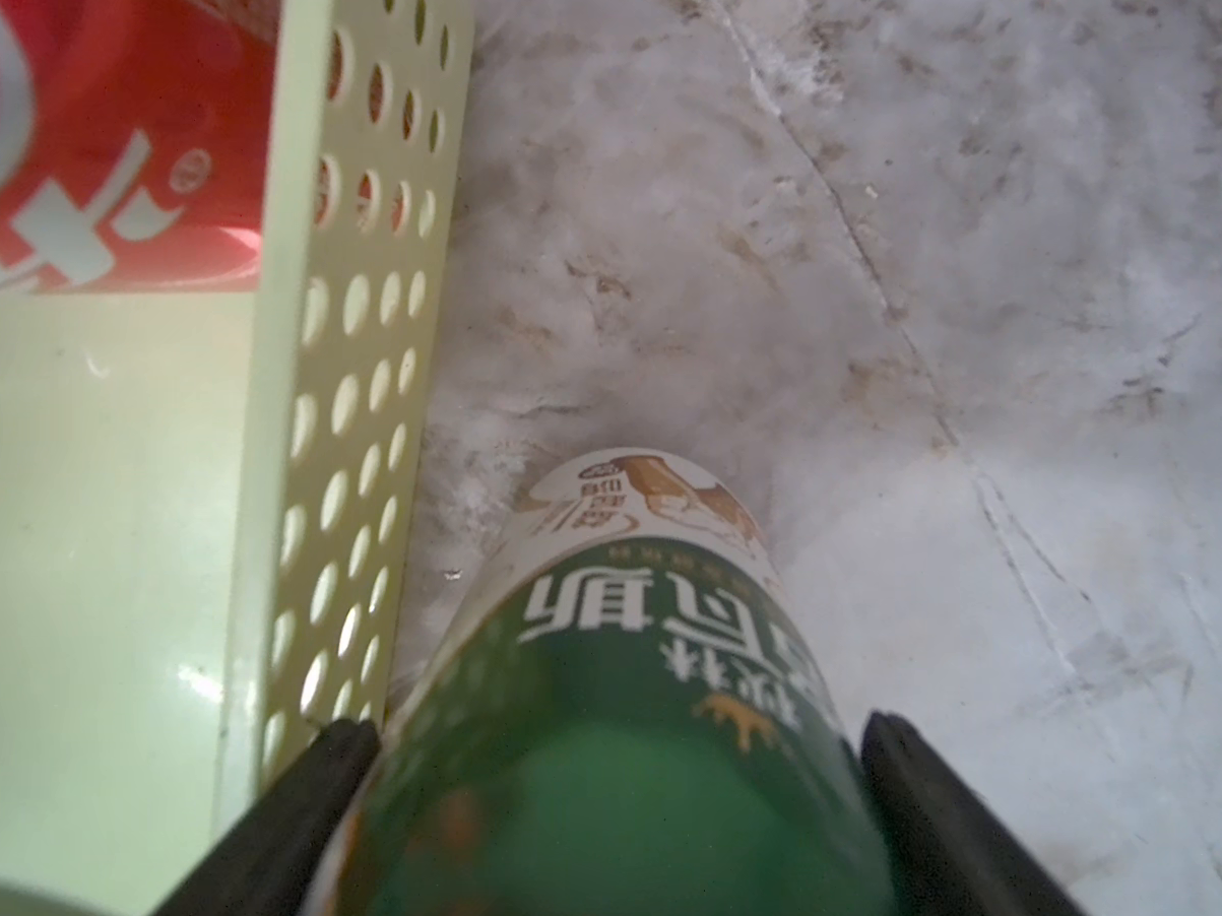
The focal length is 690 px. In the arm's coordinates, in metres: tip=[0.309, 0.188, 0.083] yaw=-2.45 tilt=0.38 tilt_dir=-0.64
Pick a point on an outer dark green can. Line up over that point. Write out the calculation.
Outer dark green can: pixel (642, 602)
Spot straight below the gripper: (651, 561)
Gap right in the picture ~ 0.003 m
Gap up in the picture ~ 0.025 m, ignoring height (the point only appears below the landing spot because of the viewpoint)
Picture right, in the arm's axes = (cos(yaw), sin(yaw)) = (cos(-2.45), sin(-2.45)) = (-0.770, -0.638)
Picture up, in the arm's axes = (-sin(yaw), cos(yaw)) = (0.638, -0.770)
Move = gap right * picture right + gap up * picture up = 0.003 * (-0.770, -0.638) + 0.025 * (0.638, -0.770) = (0.014, -0.021) m
Goal = tip + move = (0.309, 0.188) + (0.014, -0.021) = (0.323, 0.167) m
Distance to move = sqrt(0.014**2 + (-0.021)**2) = 0.025 m
Lined up before the move (within 0.02 m)? 0.025 >= 0.02, so no
